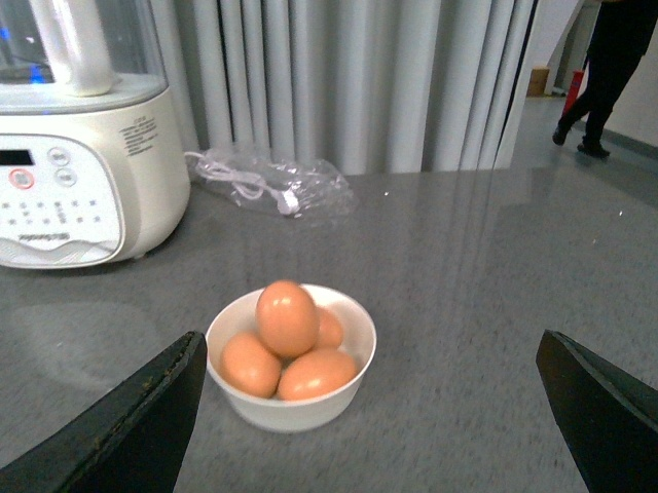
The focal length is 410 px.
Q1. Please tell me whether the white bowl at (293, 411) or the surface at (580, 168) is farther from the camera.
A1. The surface at (580, 168).

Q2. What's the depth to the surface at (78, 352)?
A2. 33.0 centimetres.

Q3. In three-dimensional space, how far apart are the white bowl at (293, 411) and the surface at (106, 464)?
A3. 19.0 centimetres.

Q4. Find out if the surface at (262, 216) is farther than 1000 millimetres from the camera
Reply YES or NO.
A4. NO.

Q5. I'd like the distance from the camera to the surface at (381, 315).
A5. 37.8 centimetres.

